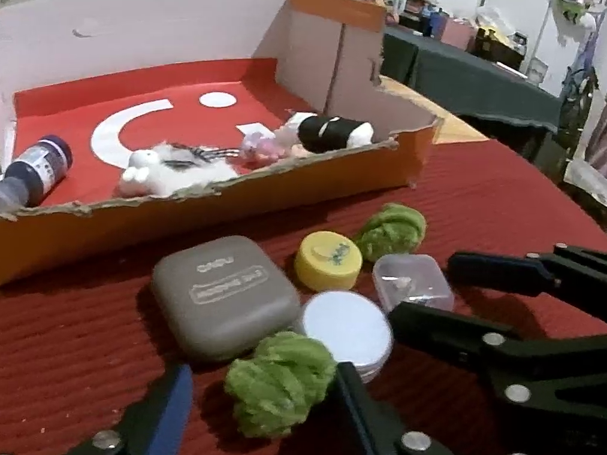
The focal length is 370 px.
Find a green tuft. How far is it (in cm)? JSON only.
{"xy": [280, 389], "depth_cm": 10.2}
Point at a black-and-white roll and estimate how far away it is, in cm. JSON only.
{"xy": [329, 132], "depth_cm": 21.9}
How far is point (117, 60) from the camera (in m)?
0.26
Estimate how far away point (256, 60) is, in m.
0.32
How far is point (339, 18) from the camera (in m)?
0.24
